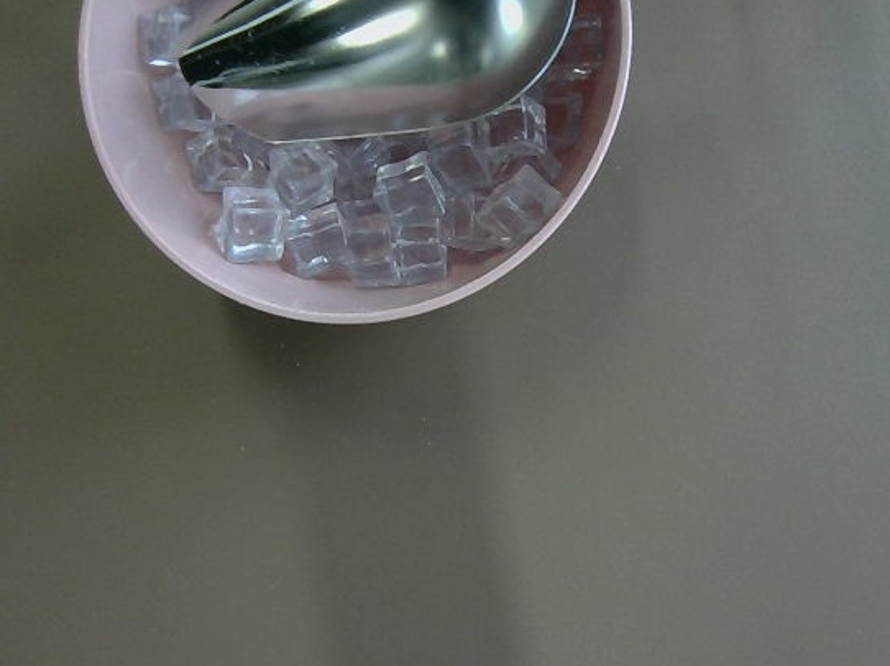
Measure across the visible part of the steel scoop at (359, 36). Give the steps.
Physical span ≈ 14.7 cm
Endpoints: (186, 36), (564, 36)
Span in pixels = 564 - 186 = 378 px
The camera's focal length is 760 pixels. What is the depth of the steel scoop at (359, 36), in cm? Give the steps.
Depth = focal length × physical span / span in pixels = 760 × 14.7 / 378 = 29.6 cm
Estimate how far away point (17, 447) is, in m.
0.381
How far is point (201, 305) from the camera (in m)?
0.375
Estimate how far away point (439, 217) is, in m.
0.317
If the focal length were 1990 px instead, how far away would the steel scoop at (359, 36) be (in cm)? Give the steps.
Depth = focal length × physical span / span in pixels = 1990 × 14.7 / 378 = 77.4 cm
